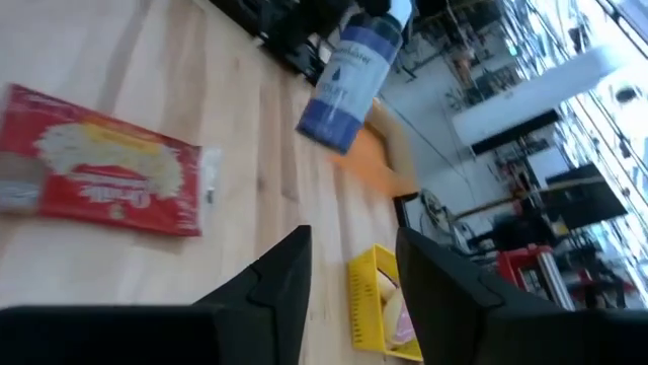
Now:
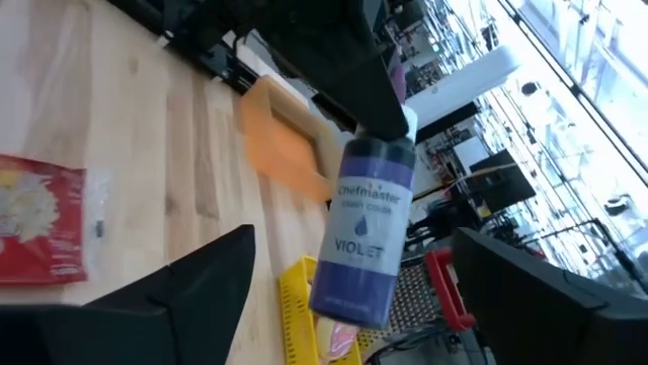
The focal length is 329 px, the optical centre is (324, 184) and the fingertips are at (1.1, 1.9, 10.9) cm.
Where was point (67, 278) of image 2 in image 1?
[187, 232]
